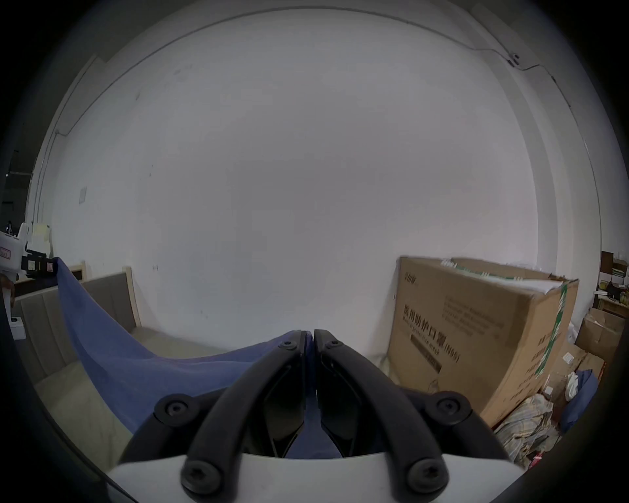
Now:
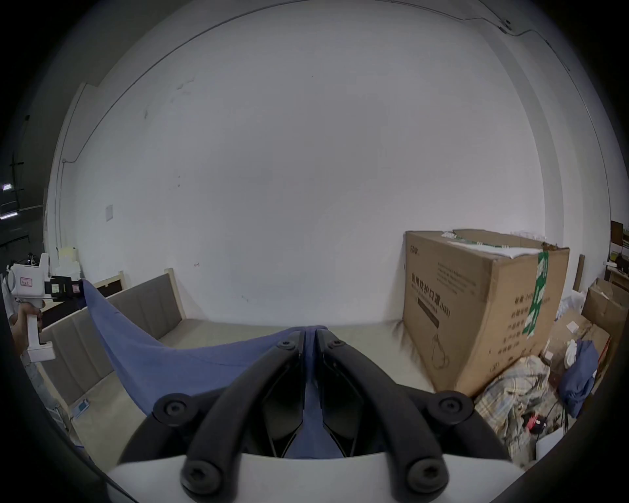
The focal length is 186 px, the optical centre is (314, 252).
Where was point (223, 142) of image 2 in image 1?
[205, 130]
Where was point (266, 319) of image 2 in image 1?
[227, 342]
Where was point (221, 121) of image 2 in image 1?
[209, 108]
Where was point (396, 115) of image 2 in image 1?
[402, 124]
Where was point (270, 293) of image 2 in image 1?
[232, 313]
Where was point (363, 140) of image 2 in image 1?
[362, 145]
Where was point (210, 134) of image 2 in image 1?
[194, 120]
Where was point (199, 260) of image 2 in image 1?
[159, 262]
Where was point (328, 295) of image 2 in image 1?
[302, 323]
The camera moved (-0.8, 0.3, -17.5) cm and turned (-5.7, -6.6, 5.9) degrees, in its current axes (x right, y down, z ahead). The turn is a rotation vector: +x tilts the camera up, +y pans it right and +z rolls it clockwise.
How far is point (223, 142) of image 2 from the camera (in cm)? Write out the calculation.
Same point in image 1: (205, 130)
Lens distortion: too large to triangulate
Estimated depth ≈ 91.5 cm
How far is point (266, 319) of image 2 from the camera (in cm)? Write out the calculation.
Same point in image 1: (227, 342)
Lens distortion: too large to triangulate
Estimated depth ≈ 109.0 cm
